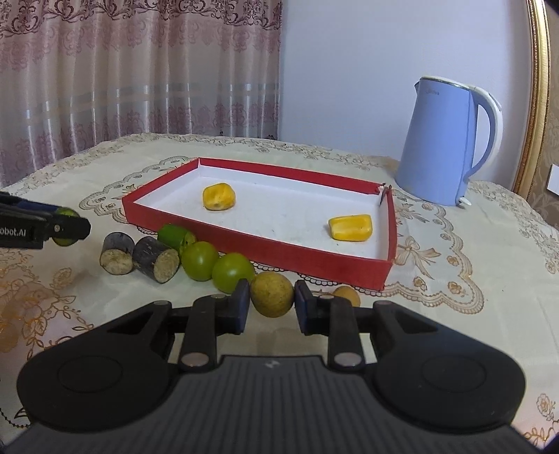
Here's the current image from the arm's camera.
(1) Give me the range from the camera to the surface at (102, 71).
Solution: 0.744 m
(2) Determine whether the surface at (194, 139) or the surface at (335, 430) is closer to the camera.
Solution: The surface at (335, 430)
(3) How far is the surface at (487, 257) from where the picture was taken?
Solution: 0.265 m
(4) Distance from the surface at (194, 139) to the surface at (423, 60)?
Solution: 1.023 m
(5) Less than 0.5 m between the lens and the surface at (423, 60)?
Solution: No
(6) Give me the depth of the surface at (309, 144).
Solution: 1.368 m
